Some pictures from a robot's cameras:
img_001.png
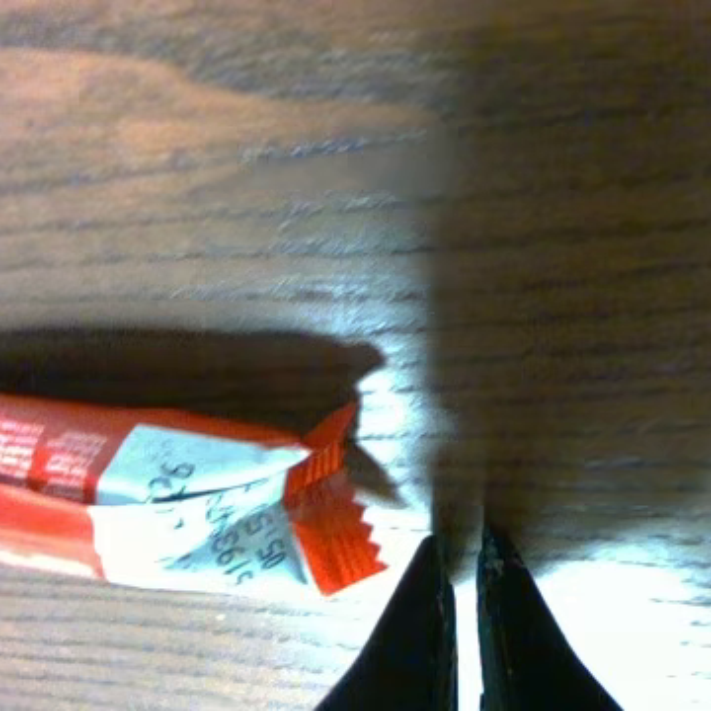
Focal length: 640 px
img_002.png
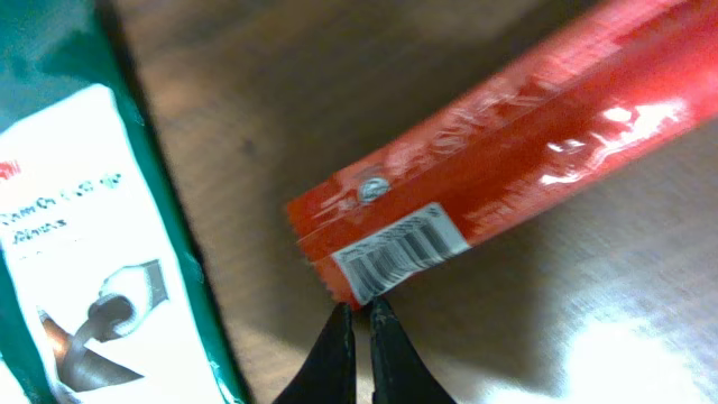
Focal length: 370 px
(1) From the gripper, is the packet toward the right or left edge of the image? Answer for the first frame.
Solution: left
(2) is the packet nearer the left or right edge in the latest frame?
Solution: right
